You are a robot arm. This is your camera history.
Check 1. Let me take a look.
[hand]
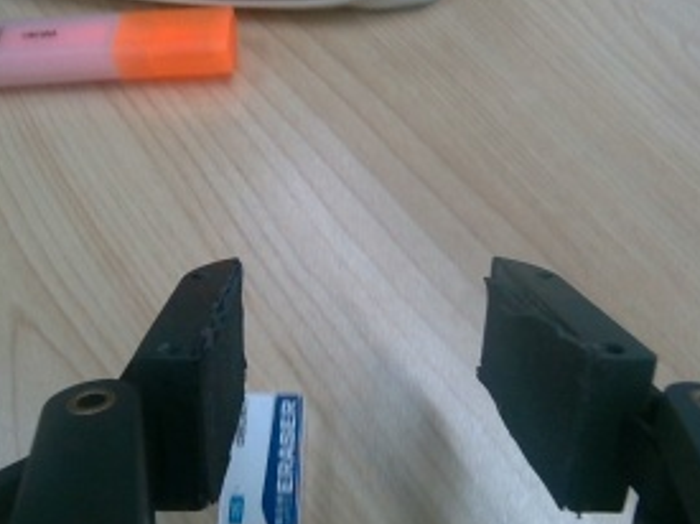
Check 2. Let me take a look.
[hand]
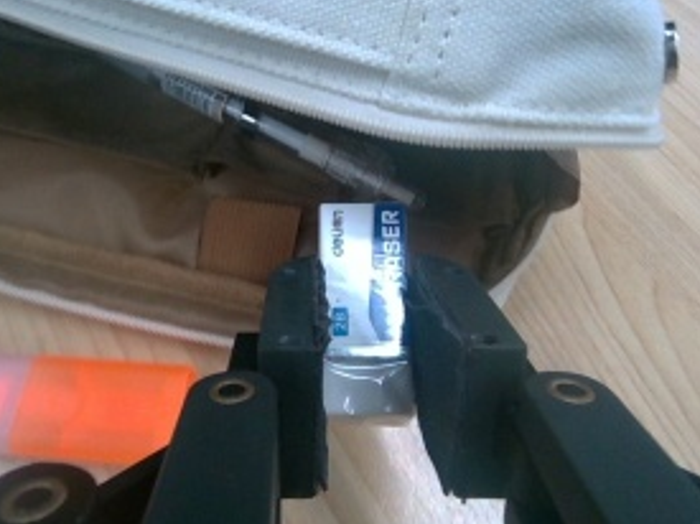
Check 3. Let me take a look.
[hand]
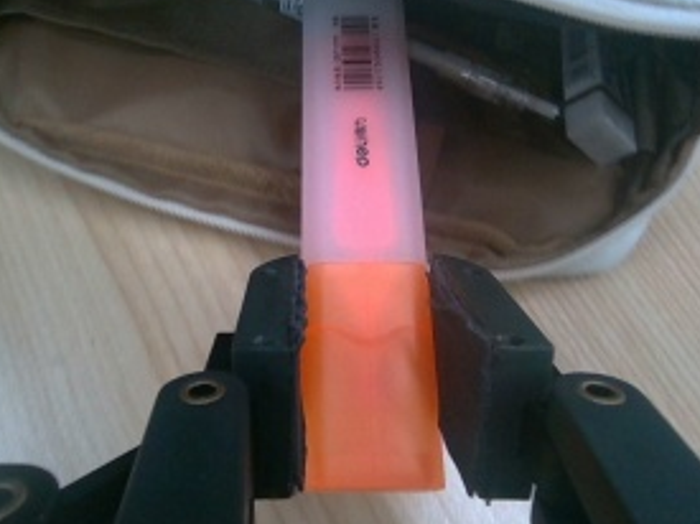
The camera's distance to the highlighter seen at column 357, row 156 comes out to 9.8cm.
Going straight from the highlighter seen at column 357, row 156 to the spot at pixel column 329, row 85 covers 1.7cm.
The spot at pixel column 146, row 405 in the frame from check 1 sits 7.0cm from the camera.
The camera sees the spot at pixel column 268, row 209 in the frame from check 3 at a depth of 14.6cm.
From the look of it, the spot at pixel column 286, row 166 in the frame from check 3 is 15.1cm from the camera.
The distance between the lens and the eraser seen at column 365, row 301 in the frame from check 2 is 9.1cm.
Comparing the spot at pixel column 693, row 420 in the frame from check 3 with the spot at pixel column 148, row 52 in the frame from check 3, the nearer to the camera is the spot at pixel column 693, row 420 in the frame from check 3.
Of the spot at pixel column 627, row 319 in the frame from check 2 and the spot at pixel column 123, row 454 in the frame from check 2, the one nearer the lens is the spot at pixel column 123, row 454 in the frame from check 2.
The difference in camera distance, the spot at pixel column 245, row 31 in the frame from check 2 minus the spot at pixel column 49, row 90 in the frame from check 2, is -7.9cm.
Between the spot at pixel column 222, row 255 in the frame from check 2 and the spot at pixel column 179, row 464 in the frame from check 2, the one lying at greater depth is the spot at pixel column 222, row 255 in the frame from check 2.
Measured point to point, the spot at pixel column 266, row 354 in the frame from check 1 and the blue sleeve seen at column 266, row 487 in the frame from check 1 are 3.6cm apart.
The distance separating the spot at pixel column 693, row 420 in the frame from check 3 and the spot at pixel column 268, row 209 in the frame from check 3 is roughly 11.7cm.
